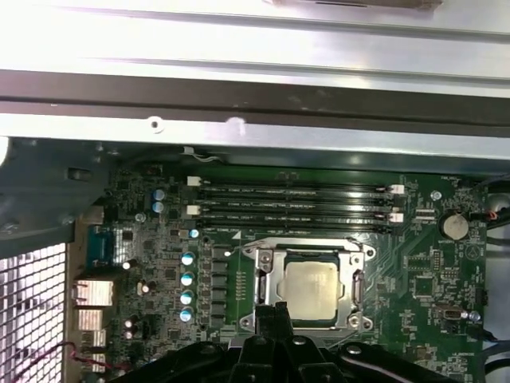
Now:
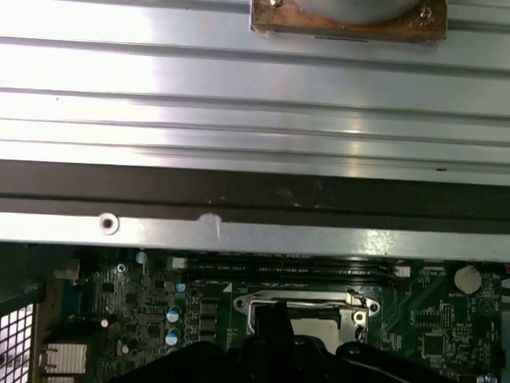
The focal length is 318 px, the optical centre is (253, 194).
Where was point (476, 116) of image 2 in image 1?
[469, 79]
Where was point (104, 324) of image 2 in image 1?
[126, 266]
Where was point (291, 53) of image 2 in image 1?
[293, 19]
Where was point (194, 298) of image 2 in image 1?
[206, 244]
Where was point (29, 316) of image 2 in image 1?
[62, 253]
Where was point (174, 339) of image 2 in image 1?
[189, 280]
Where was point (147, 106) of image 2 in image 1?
[159, 70]
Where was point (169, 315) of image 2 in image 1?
[184, 259]
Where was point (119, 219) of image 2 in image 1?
[163, 121]
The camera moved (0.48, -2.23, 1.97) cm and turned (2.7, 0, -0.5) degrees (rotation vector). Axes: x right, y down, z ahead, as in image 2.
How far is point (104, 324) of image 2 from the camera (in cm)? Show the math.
In image 1: (126, 266)
Lens distortion: small
With the camera's turn undone = (126, 266) rotated by (-2.7, 0, 0.5) degrees = (124, 281)
Parallax in y = 281 - 324 = -43 px
Pixels from centre = 281 - 194 = 87 px
Depth = (focal length * move down - pixels from centre * move ahead) / parallax = (318 * (-2.23) - 87 * 1.97) / (-43) = (-709.14 - 171.39) / (-43) = -880.53 / (-43) = 20.5 cm
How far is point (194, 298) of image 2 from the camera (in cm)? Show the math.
In image 1: (206, 244)
Lens distortion: small
With the camera's turn undone = (206, 244) rotated by (-2.7, 0, 0.5) degrees = (205, 259)
Parallax in y = 259 - 298 = -39 px
Pixels from centre = 259 - 194 = 65 px
Depth = (focal length * move down - pixels from centre * move ahead) / parallax = (318 * (-2.23) - 65 * 1.97) / (-39) = (-709.14 - 128.05) / (-39) = -837.19 / (-39) = 21.5 cm
